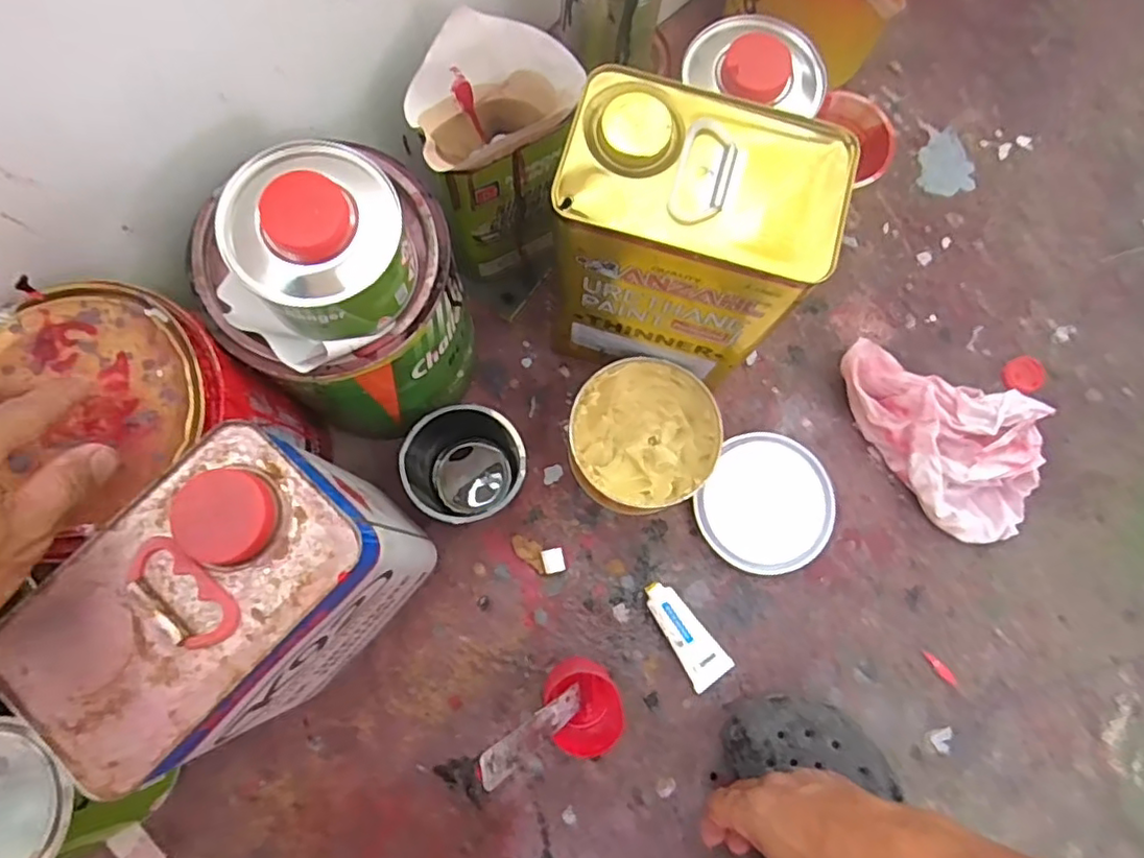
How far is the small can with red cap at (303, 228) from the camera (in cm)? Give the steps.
Endpoints: (215, 243), (408, 243)
Physical span ~ 11.4 cm
Span in the image = 408 - 215 = 193 px
Focal length ~ 650 px
Depth = focal length * physical span / span in the image = 650 * 11.4 / 193 = 38.4 cm
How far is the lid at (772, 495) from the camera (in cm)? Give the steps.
Endpoints: (764, 431), (764, 576)
Physical span ~ 12.8 cm
Span in the image = 576 - 431 = 145 px
Depth = focal length * physical span / span in the image = 650 * 12.8 / 145 = 57.4 cm
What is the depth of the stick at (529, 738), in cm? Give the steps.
Endpoints: (478, 779), (579, 694)
Physical span ~ 8.6 cm
Span in the image = sqrt((579 - 478)**2 + (779 - 694)**2) = 132 px
Depth = focal length * physical span / span in the image = 650 * 8.6 / 132 = 42.3 cm
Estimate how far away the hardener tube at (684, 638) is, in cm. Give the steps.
Endpoints: (645, 588), (718, 680)
Physical span ~ 9.9 cm
Span in the image = sqrt((718 - 645)**2 + (680 - 588)**2) = 117 px
Depth = focal length * physical span / span in the image = 650 * 9.9 / 117 = 55.0 cm
